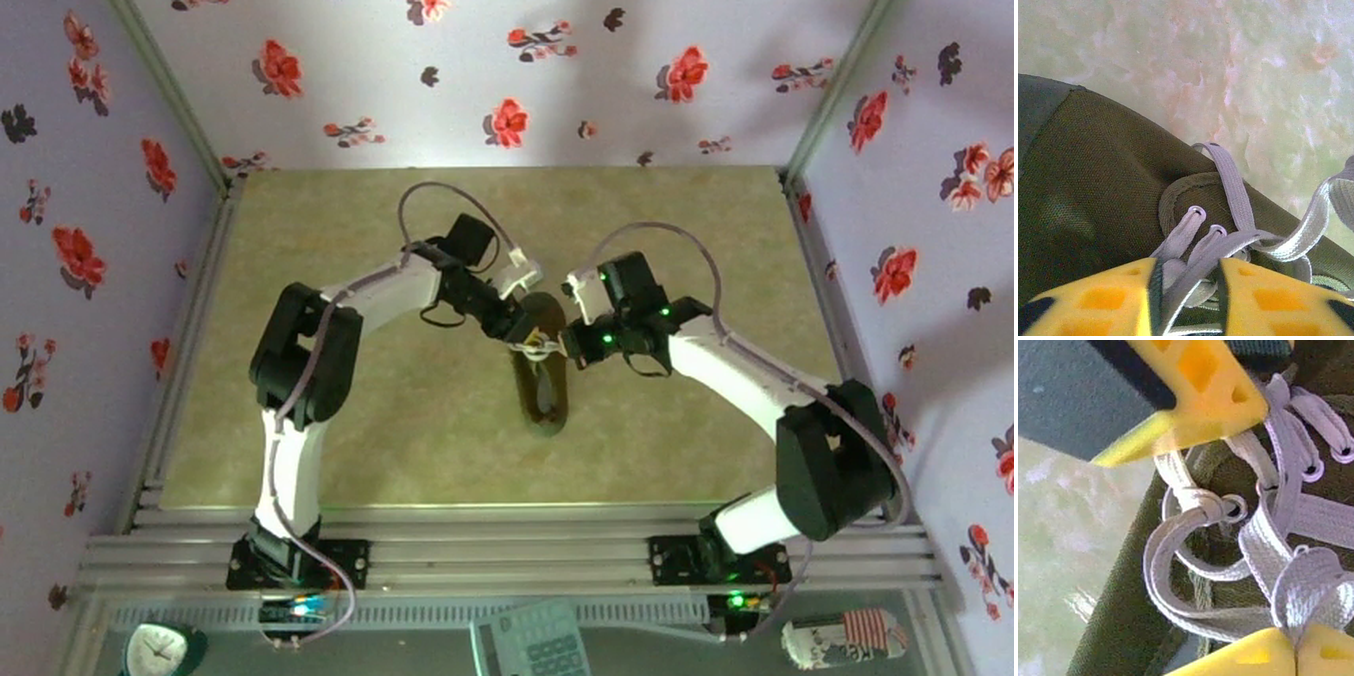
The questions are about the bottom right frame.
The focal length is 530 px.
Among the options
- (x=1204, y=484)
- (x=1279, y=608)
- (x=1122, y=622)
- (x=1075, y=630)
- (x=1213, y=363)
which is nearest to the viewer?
(x=1279, y=608)

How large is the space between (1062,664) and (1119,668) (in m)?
0.071

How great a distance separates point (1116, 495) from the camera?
23.7 cm

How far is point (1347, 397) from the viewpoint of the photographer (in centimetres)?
14.3

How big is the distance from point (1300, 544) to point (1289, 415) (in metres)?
0.035

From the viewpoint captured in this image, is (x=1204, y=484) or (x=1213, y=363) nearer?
(x=1213, y=363)

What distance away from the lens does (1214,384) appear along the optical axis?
0.110 metres

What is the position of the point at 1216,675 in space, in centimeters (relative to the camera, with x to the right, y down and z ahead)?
(0.4, 2.3, 7.7)

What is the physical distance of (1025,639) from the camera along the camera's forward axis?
0.830 ft

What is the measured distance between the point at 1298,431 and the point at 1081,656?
0.338ft

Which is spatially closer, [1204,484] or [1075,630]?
[1204,484]

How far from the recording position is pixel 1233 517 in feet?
0.454

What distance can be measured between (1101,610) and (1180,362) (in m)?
0.102

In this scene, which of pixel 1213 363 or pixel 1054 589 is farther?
pixel 1054 589

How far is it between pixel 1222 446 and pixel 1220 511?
0.68 inches

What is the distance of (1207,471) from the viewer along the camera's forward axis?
14.0cm

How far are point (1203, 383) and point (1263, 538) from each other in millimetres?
38

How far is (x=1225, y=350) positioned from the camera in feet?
0.369

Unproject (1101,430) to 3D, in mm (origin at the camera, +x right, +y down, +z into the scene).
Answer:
(-17, -16, 111)

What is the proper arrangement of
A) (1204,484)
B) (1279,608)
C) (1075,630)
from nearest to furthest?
1. (1279,608)
2. (1204,484)
3. (1075,630)

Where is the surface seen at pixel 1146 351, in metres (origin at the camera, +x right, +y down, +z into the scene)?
(-0.007, -0.028, 0.095)

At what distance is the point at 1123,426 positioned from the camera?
0.349ft

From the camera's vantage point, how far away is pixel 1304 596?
8.8cm
